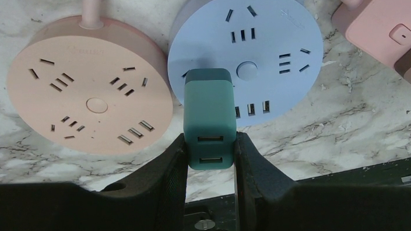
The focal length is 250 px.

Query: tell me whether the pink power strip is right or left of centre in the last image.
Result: right
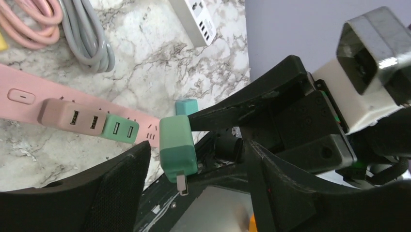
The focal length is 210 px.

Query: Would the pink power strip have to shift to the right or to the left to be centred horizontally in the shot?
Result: right
